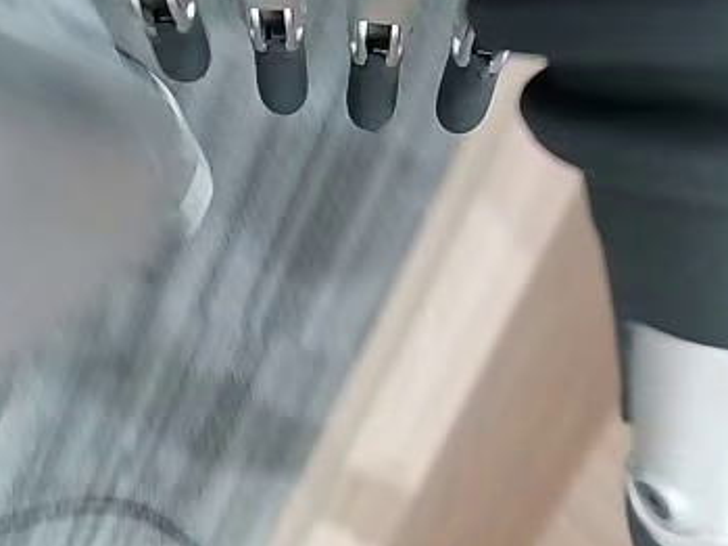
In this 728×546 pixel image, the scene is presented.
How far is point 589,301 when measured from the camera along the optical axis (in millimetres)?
737

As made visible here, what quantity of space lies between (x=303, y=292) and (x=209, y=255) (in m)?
0.107

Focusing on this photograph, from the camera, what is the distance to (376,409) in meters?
0.675

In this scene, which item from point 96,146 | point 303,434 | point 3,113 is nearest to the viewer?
point 3,113

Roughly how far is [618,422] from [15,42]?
2.581ft

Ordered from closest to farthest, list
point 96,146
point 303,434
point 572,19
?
1. point 572,19
2. point 96,146
3. point 303,434

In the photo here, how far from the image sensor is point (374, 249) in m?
0.681

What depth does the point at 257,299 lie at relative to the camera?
0.648 meters

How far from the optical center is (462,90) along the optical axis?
0.151 meters

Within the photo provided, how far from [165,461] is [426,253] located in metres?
0.347

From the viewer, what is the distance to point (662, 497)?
0.068 m

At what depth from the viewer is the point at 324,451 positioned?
714mm

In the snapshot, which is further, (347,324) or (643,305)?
(347,324)

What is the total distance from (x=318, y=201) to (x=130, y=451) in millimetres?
317

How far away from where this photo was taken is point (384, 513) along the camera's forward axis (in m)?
0.731

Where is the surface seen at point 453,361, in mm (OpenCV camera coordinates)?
(94, 94, 692)

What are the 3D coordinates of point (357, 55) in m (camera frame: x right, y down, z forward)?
(-0.002, -0.056, 0.169)

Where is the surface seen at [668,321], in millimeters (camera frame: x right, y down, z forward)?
(26, 4, 58)

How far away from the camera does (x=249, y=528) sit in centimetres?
74.4

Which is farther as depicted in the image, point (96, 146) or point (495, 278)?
point (495, 278)

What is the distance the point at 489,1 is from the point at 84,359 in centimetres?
60.8

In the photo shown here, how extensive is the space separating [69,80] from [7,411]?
536 millimetres

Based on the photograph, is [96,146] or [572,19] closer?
[572,19]
